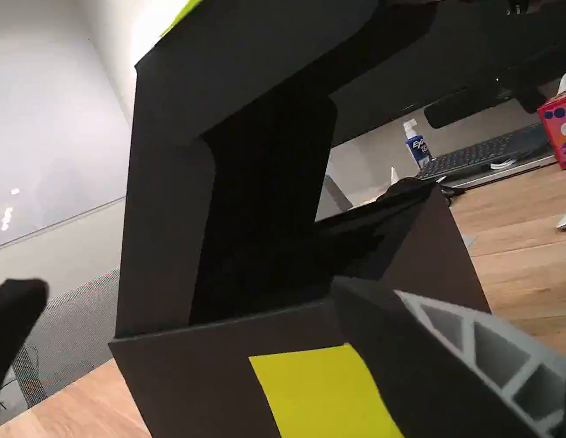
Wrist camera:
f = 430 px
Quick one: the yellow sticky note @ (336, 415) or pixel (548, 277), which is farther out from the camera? pixel (548, 277)
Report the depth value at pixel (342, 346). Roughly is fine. approximately 205 mm
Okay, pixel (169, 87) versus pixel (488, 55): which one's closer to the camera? pixel (169, 87)
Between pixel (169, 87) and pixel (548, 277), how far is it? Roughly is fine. approximately 443 mm
